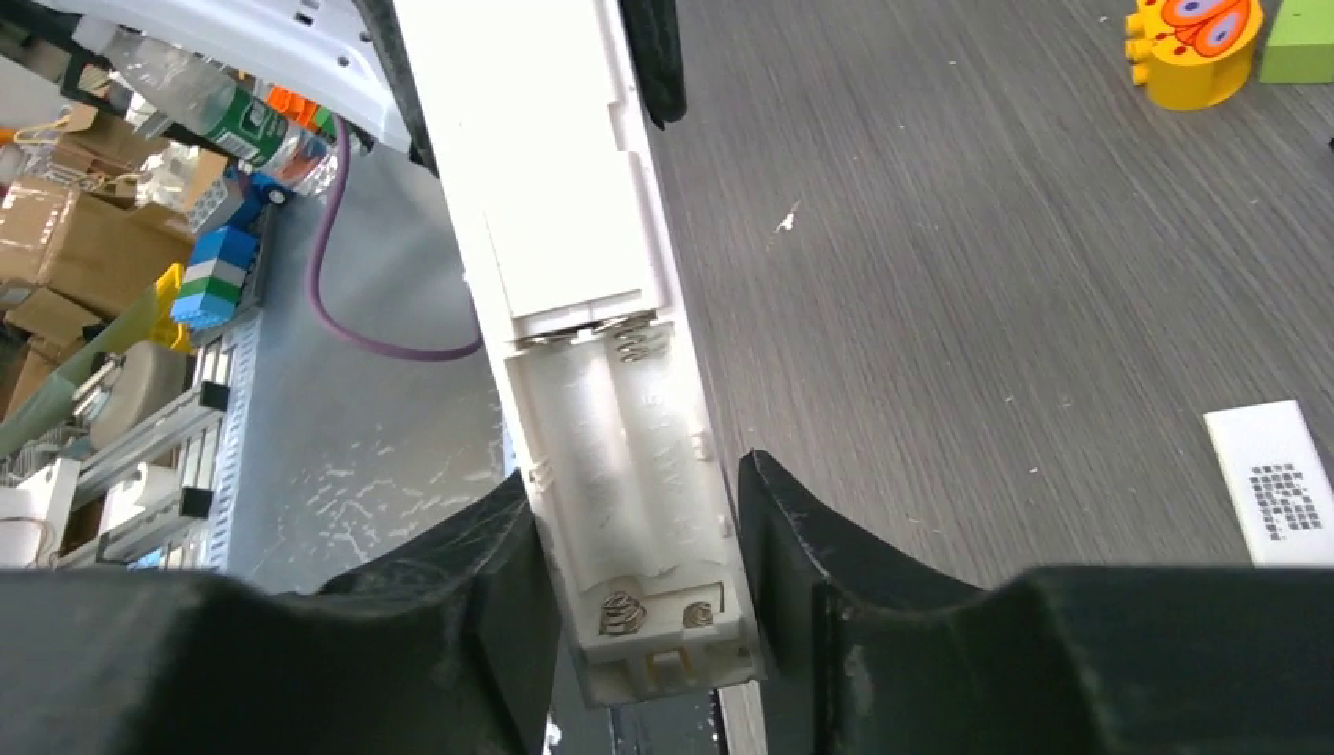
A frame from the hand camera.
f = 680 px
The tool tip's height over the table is 21.0 centimetres.
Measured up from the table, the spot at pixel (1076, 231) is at 0.0 centimetres.
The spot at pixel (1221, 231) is 0.0 centimetres above the table.
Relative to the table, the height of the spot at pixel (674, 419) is 24.9 centimetres.
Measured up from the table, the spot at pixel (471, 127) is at 28.6 centimetres.
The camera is 33.2 centimetres above the table.
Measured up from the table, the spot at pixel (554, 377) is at 26.1 centimetres.
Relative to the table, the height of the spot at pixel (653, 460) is 24.7 centimetres.
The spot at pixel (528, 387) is 26.3 centimetres above the table.
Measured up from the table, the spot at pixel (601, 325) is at 26.3 centimetres.
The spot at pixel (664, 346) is 25.4 centimetres above the table.
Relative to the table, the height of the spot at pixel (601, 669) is 24.0 centimetres.
